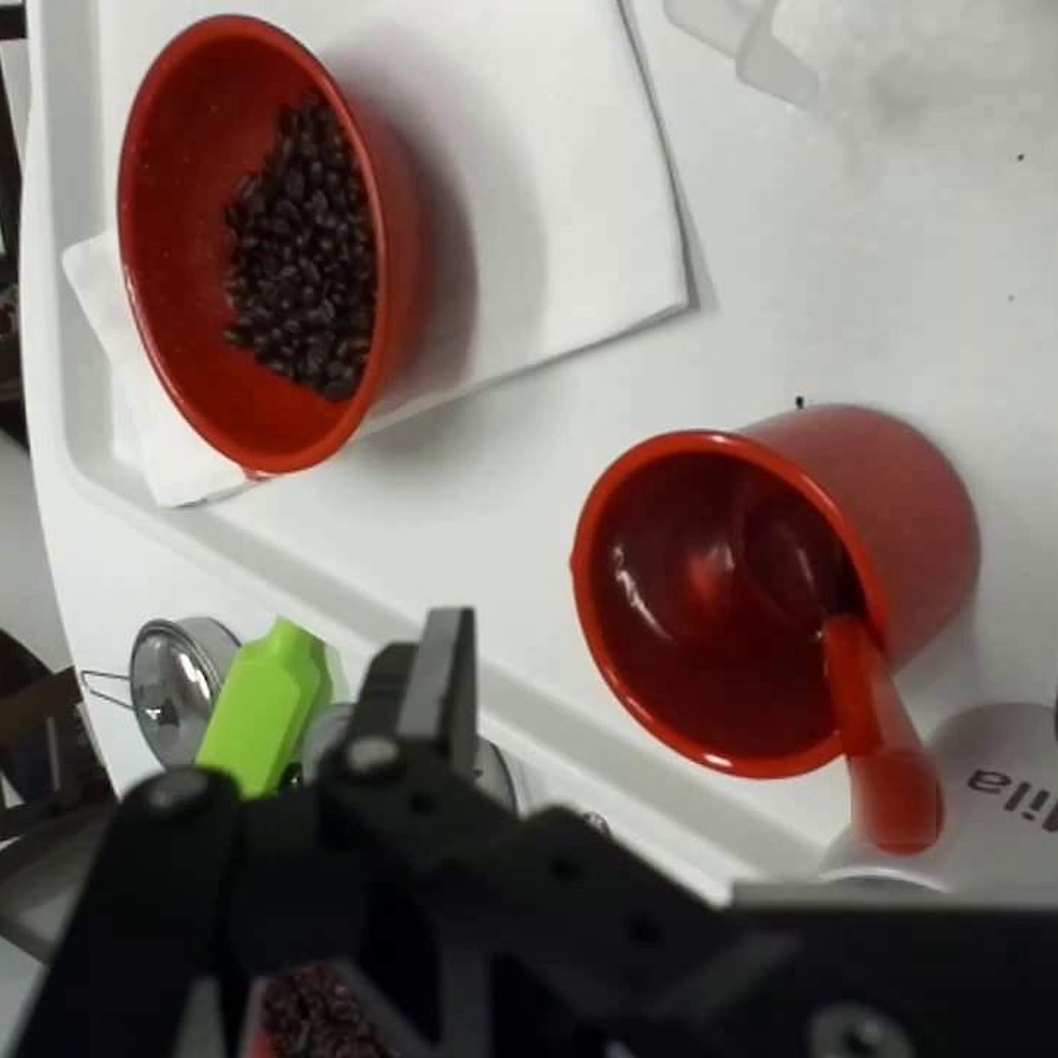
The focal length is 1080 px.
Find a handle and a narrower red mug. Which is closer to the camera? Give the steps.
Handle: at (889, 766), depth: about 17.4 cm
Narrower red mug: at (713, 666), depth: about 31.1 cm
Compare the depths: 17.4 < 31.1
Closer to the camera: handle
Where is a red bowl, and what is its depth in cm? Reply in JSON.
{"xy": [237, 71], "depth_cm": 39.6}
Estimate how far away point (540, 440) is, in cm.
39.9
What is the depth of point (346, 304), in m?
0.421
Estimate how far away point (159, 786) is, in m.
0.108
